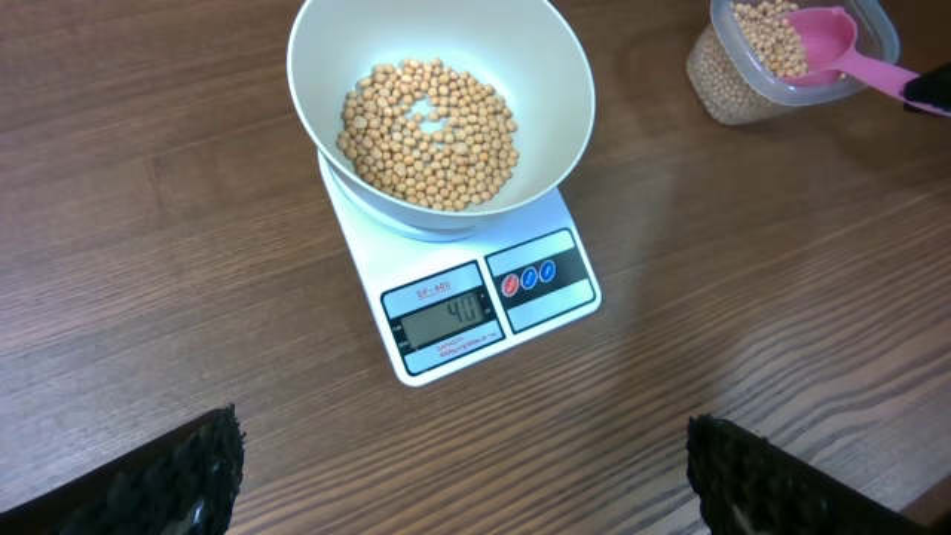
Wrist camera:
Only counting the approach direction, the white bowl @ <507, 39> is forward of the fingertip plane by 28 centimeters.
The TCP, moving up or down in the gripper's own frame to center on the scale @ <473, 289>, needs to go 8 centimeters down.
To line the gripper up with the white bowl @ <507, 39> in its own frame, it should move 2 centimeters right and 7 centimeters up.
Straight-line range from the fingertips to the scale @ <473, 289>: 22 centimeters.
